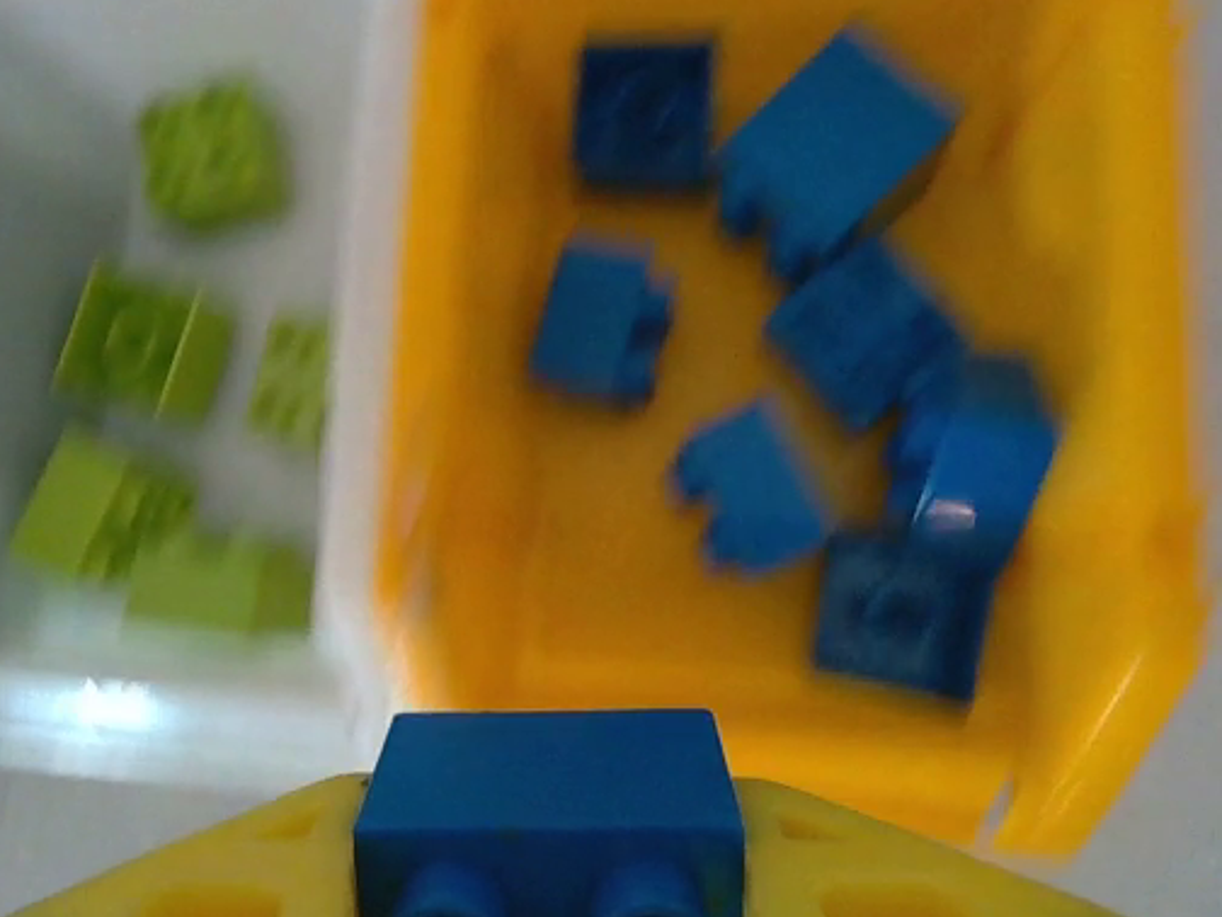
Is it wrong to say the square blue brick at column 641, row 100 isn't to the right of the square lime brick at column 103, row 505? Yes
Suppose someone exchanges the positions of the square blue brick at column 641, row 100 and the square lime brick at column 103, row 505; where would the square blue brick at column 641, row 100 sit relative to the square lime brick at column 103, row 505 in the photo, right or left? Left
